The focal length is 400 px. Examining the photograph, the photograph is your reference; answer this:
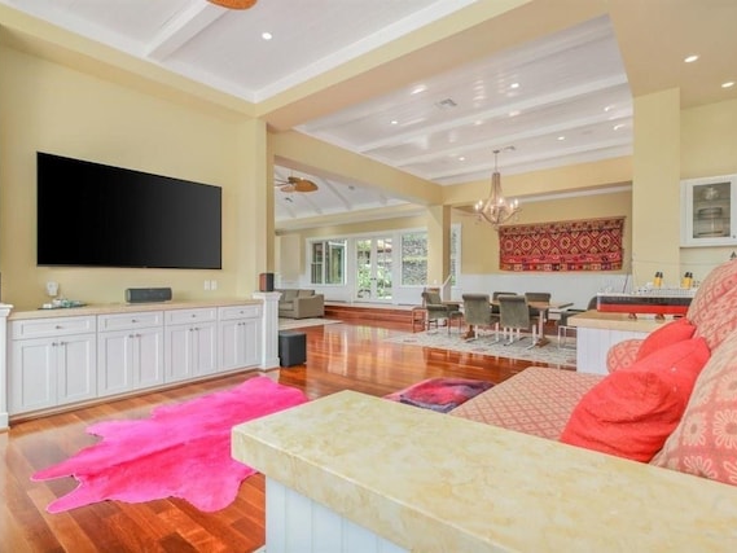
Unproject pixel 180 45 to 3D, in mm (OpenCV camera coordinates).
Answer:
(-1735, -2128, 3687)

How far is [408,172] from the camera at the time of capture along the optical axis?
7800 mm

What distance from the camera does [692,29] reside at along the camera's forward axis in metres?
2.95

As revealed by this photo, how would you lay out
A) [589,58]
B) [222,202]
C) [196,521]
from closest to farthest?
[196,521]
[589,58]
[222,202]

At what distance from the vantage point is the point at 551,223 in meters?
8.91

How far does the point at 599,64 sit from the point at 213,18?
12.2 ft

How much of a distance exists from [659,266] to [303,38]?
4049 mm

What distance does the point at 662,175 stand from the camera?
3.89 m

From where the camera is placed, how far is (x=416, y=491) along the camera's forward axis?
0.62m

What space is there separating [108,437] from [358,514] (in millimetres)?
2897

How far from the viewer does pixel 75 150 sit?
369 cm

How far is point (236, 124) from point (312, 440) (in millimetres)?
4933

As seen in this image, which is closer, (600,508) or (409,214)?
(600,508)

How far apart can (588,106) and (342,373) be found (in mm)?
4499

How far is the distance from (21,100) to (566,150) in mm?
6917

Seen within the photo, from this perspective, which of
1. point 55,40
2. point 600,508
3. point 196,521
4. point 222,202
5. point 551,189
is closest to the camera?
point 600,508

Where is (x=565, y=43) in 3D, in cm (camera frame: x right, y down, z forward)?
(182, -215, 368)

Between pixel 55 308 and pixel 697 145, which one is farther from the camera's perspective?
pixel 697 145

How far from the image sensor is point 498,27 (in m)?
3.01

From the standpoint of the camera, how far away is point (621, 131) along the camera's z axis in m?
5.71

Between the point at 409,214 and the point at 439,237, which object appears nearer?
the point at 439,237

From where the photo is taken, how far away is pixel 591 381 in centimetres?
224

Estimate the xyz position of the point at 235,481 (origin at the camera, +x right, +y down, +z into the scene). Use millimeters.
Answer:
(-736, 1129, 2200)
